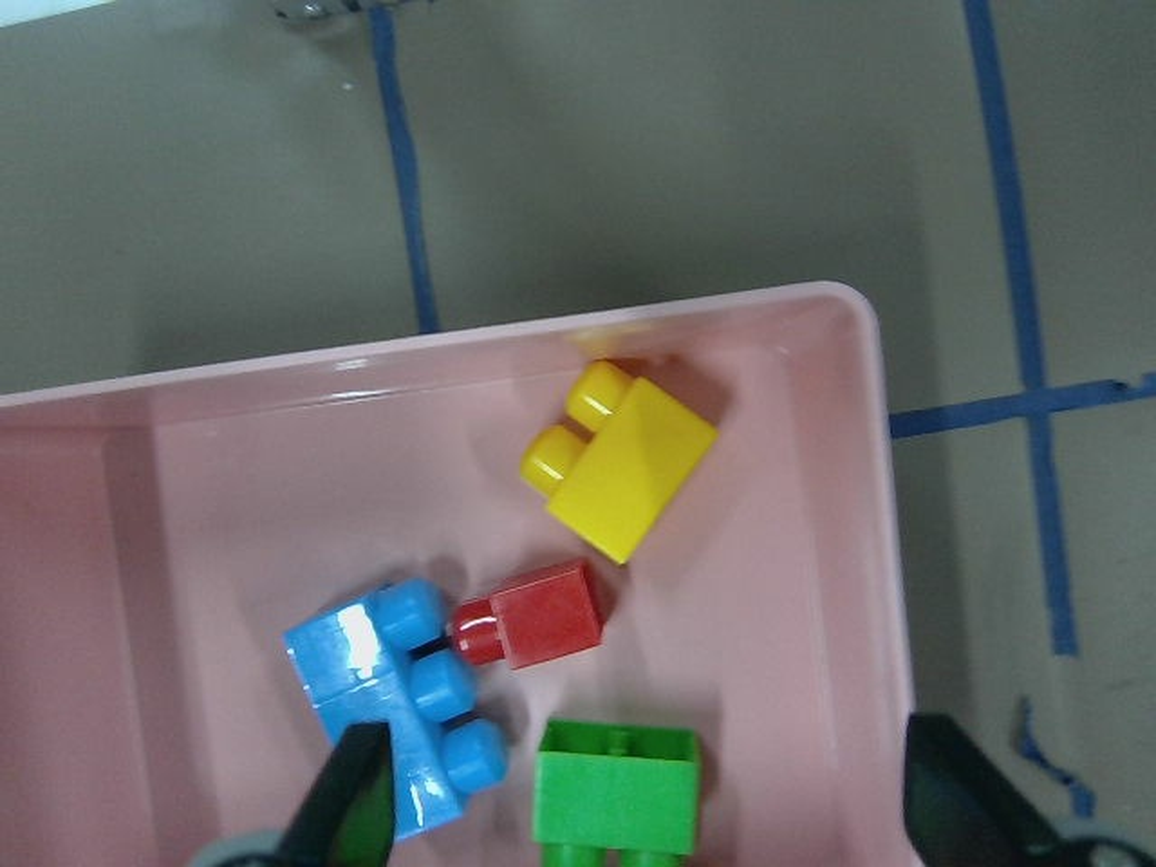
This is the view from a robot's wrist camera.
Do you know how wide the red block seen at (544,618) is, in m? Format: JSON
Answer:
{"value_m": 0.034}
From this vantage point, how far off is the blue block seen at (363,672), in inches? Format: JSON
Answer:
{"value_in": 13.0}
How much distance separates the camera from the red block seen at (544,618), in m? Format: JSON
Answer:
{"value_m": 0.326}
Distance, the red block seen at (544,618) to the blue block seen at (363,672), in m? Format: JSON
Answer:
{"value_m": 0.074}
